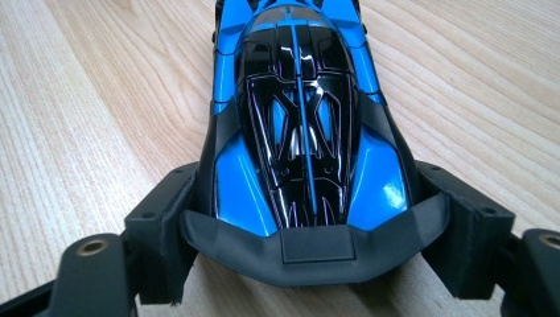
Q1. I'm wondering how far the point at (374, 242) is from the toy car at (300, 132). [metres] Answer in JSON.
A1. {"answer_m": 0.031}

Q2. The point at (366, 131) — depth? [metres] Answer in JSON.
A2. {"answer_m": 0.078}

Q3. Which sits further from the lens, the toy car at (300, 132) or the point at (136, 106)? Answer in JSON.
A3. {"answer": "point at (136, 106)"}

Q4. Figure out whether the point at (374, 242) or the point at (156, 21) is nearer the camera. Answer in JSON.
A4. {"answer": "point at (374, 242)"}

